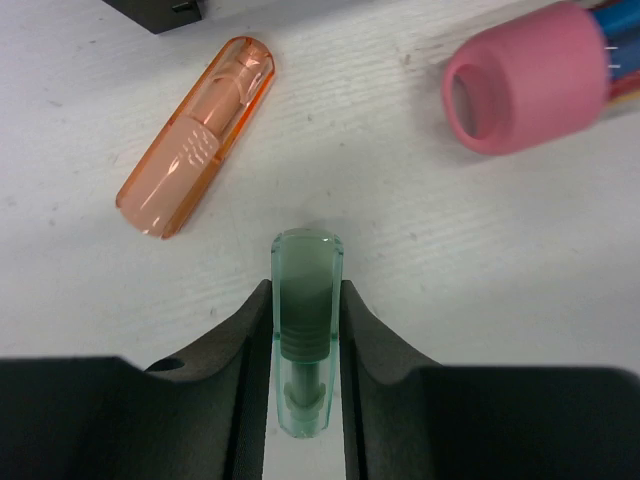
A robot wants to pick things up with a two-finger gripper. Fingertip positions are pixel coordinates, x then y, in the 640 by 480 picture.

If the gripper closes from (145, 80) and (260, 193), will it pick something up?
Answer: Yes

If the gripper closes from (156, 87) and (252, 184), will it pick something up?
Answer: Yes

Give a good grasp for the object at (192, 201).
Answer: [[151, 101], [251, 177]]

